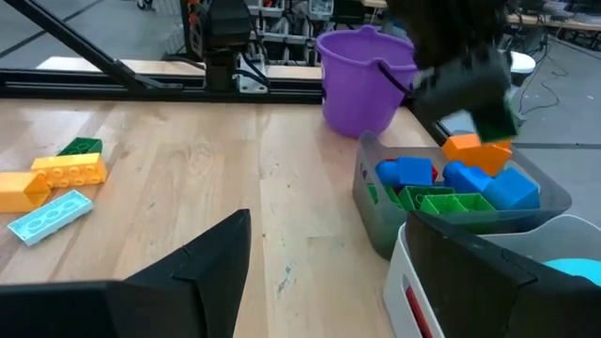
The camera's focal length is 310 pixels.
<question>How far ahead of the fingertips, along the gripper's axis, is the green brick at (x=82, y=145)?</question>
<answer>27.0 centimeters</answer>
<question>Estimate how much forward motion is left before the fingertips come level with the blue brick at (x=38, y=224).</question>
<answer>16.3 centimeters</answer>
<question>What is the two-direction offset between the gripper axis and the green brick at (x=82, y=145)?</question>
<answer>Left by 28.6 centimeters / down by 4.8 centimeters</answer>
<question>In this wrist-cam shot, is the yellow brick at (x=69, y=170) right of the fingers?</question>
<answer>No</answer>
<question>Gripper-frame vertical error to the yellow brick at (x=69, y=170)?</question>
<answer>Down by 6.2 centimeters</answer>
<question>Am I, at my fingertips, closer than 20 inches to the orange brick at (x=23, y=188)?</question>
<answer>Yes</answer>
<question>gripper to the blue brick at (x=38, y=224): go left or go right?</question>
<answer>Left</answer>
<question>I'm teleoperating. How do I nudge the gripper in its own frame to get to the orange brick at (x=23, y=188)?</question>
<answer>Left by 29.1 centimeters / down by 6.8 centimeters / forward by 18.3 centimeters</answer>
